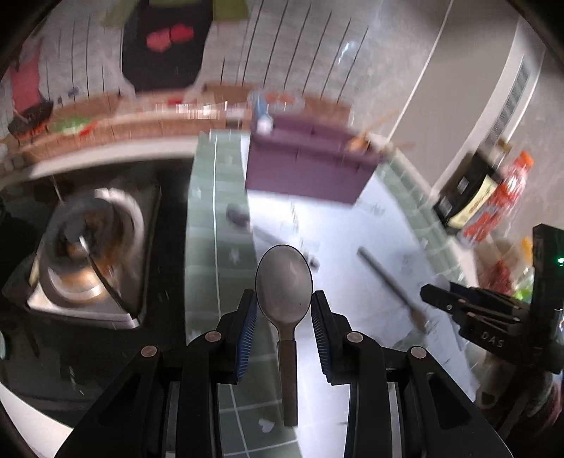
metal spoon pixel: 283,282
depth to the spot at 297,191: 31.8 cm.
